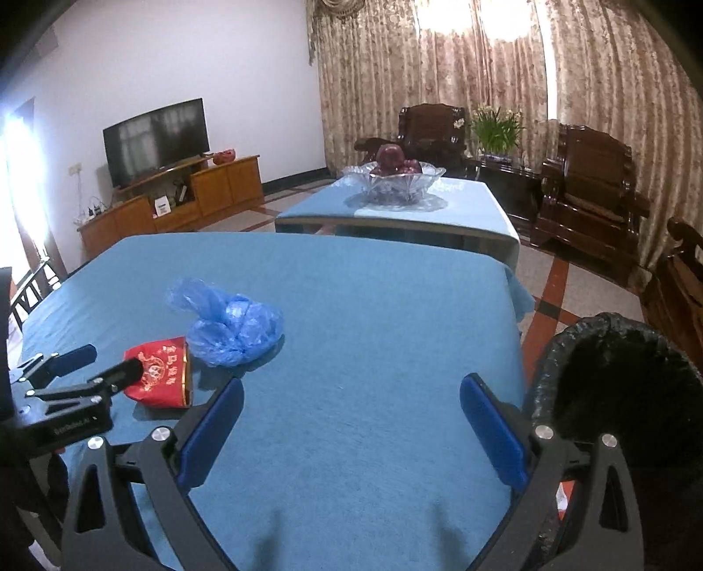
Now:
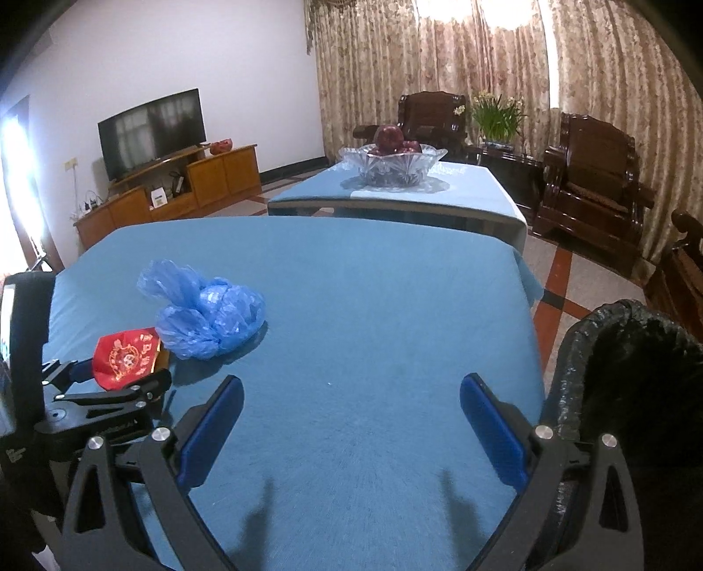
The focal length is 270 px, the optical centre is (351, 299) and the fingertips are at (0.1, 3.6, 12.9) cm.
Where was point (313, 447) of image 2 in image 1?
[326, 440]
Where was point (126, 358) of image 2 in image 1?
[151, 369]
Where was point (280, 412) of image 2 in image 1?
[297, 411]
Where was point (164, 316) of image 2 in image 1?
[194, 329]
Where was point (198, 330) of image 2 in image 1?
[225, 341]
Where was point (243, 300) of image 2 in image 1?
[264, 315]
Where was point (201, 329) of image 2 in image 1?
[227, 340]
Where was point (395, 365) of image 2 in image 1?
[397, 371]
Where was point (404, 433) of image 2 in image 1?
[405, 428]
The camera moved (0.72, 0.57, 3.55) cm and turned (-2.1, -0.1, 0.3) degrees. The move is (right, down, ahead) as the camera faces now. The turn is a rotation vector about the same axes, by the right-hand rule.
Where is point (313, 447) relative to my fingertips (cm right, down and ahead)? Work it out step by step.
In image 1: (326, 440)
Lens distortion: too large to triangulate
Estimated depth ≈ 14.8 cm
Right of the camera ≈ -2.3 cm
Down from the camera ≈ 9.2 cm
Offset = (right, down, depth) − fingertips = (-2.3, 9.2, 14.8) − (0.1, 3.6, 12.9) = (-2.4, 5.6, 1.9) cm
Is that point where the fingertips would close? no
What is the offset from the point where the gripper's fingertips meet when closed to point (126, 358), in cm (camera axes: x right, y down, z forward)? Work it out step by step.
In image 1: (151, 369)
Lens distortion: too large to triangulate
Estimated depth ≈ 17.4 cm
Right of the camera ≈ -20.2 cm
Down from the camera ≈ 5.3 cm
Offset = (right, down, depth) − fingertips = (-20.2, 5.3, 17.4) − (0.1, 3.6, 12.9) = (-20.3, 1.7, 4.5) cm
Is that point where the fingertips would close? no
